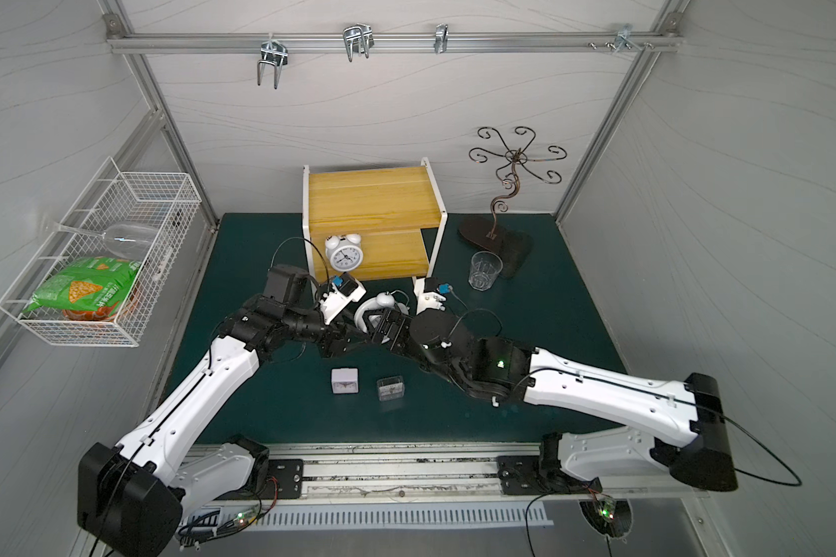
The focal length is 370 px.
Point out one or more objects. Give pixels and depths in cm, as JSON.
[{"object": "aluminium base rail", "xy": [502, 473], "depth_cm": 75.3}, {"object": "round black fan", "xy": [613, 517], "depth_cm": 72.7}, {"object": "dark metal jewelry stand", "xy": [513, 248], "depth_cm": 100.6}, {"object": "clear drinking glass", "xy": [485, 265], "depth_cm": 106.2}]
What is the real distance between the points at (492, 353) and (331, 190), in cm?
50.3
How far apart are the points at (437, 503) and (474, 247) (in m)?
0.693
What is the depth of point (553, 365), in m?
0.482
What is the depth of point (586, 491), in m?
0.734
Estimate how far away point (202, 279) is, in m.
1.076
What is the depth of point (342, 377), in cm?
82.9
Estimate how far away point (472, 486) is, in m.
0.742
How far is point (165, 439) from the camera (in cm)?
41.5
